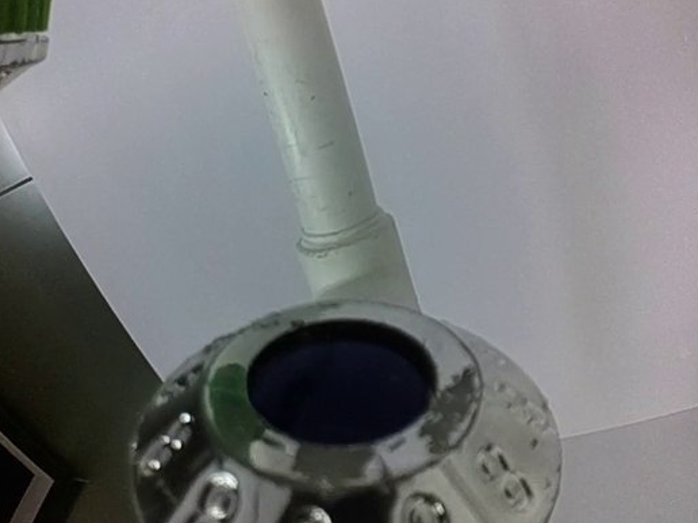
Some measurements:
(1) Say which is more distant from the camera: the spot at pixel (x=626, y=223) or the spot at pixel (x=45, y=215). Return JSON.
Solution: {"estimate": "spot at pixel (x=45, y=215)"}
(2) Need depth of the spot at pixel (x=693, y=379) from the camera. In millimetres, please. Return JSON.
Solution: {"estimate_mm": 586}
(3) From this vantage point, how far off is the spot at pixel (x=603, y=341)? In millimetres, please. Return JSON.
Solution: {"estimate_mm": 565}
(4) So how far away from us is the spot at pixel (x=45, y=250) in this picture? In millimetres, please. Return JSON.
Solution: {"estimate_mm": 689}
